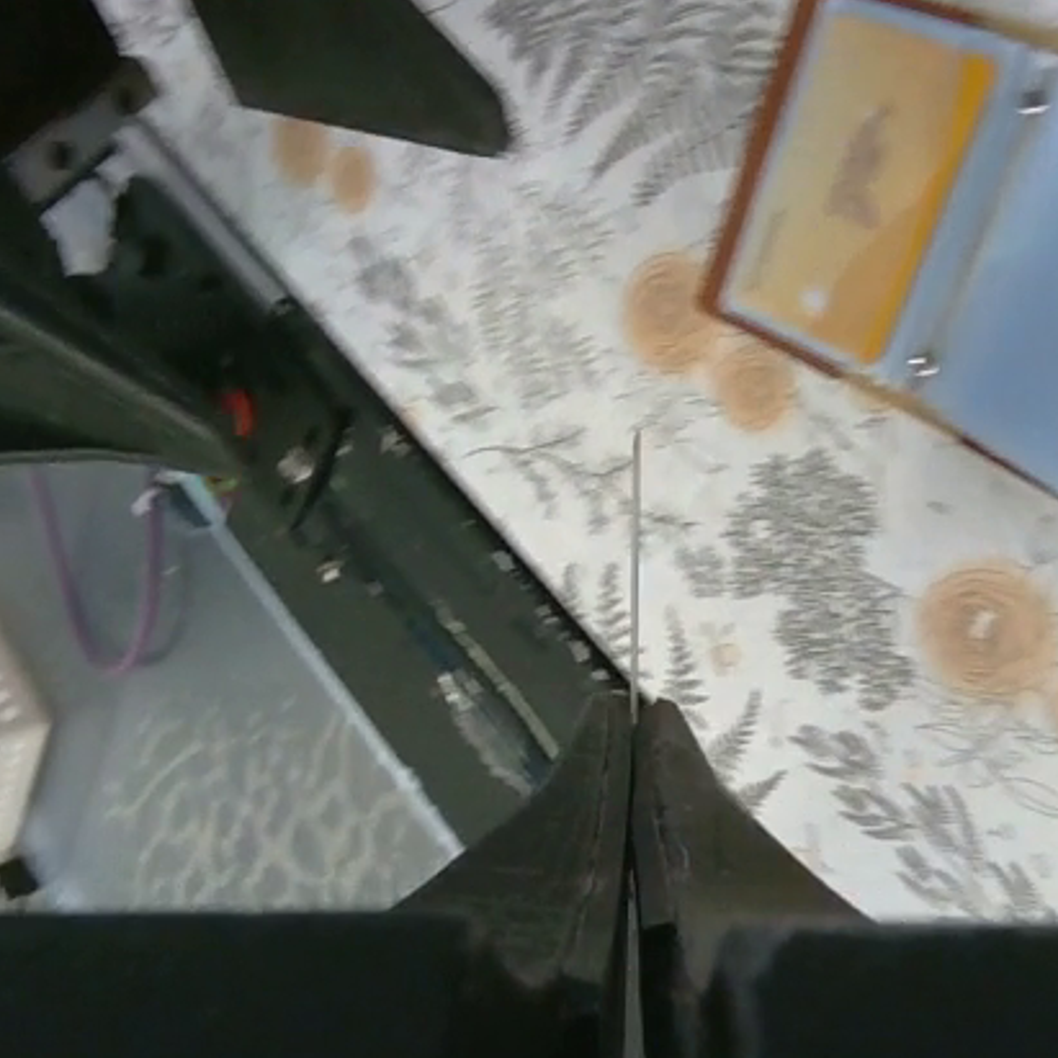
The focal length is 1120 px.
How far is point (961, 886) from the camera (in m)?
0.340
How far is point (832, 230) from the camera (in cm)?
32.1
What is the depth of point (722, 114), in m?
0.349
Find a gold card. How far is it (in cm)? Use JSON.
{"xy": [886, 83], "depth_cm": 30.4}
